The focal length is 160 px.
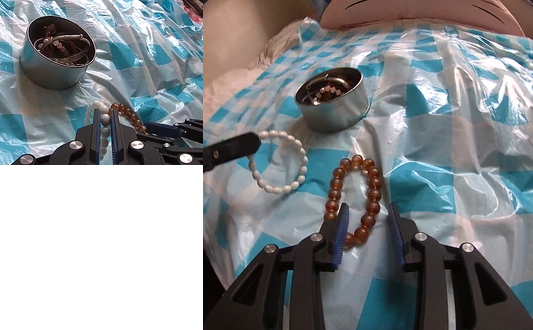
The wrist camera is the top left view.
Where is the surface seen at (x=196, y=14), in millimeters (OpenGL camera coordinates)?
(761, 534, -1033)

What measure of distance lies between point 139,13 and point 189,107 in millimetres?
330

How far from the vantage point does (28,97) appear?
17.1 centimetres

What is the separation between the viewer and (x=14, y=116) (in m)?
0.146

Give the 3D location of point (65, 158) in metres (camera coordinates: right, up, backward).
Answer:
(-0.018, -0.037, -0.070)

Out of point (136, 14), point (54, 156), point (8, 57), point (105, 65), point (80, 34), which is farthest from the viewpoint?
point (136, 14)

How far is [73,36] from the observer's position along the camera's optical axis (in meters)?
0.220

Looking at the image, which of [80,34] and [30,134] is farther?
[80,34]

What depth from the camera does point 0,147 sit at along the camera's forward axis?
0.379 ft

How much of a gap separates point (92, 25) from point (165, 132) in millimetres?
229

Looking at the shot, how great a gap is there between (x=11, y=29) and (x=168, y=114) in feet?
0.924

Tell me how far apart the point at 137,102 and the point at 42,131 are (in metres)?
0.147

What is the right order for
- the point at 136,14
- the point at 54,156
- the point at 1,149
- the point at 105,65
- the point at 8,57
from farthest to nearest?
the point at 136,14, the point at 105,65, the point at 8,57, the point at 1,149, the point at 54,156

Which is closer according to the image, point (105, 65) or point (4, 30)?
point (4, 30)

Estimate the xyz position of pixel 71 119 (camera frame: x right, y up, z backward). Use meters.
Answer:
(-0.035, -0.044, -0.183)

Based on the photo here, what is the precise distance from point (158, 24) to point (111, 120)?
456mm

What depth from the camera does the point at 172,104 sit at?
0.908 feet

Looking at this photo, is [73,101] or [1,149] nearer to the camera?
[1,149]

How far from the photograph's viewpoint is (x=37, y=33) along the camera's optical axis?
0.202 meters

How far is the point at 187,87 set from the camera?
35.0 centimetres

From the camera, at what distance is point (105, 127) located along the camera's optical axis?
120mm

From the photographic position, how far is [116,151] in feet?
0.260

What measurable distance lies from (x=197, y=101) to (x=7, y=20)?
0.412 metres
